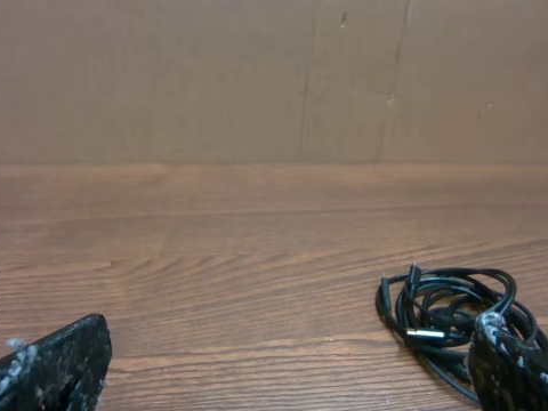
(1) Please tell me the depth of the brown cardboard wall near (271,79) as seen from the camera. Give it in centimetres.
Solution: Roughly 57 cm.
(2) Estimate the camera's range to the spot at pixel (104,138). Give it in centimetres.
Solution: Estimated at 58 cm.
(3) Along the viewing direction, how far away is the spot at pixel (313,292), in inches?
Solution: The camera is 14 in from the spot at pixel (313,292).
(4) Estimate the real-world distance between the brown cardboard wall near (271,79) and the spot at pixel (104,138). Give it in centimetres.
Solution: Around 27 cm.
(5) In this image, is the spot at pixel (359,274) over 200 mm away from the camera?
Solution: yes
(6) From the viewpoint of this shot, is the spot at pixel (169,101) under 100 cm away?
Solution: yes
